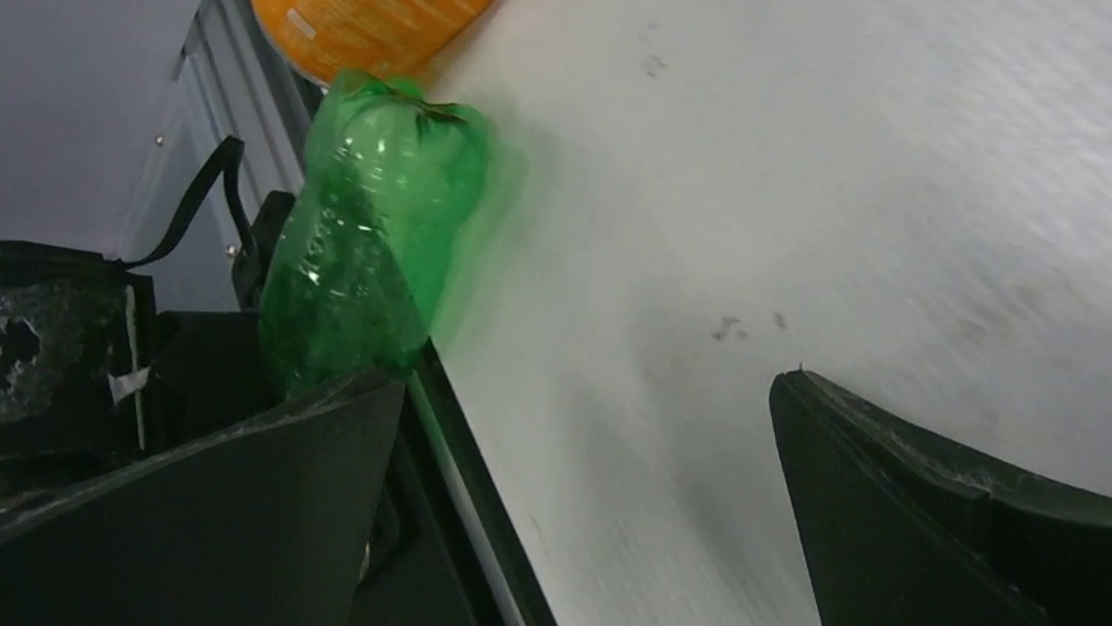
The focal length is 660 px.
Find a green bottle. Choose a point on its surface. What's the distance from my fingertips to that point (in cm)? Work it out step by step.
Where the fingertips would meet: pixel (583, 379), depth ≈ 14.9 cm
Green bottle: pixel (360, 239), depth ≈ 22.7 cm
Forward = object depth - fingertip depth = 22.7 - 14.9 = 7.8 cm
Right of the fingertips ≈ -7.9 cm
Down from the fingertips ≈ -3.8 cm
Total distance = sqrt(forward^2 + right^2 + down^2) = sqrt(7.8^2 + (-7.9)^2 + (-3.8)^2) = 11.7 cm
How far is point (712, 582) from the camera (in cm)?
17.9
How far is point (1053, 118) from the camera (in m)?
0.132
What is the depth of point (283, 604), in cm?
9.6
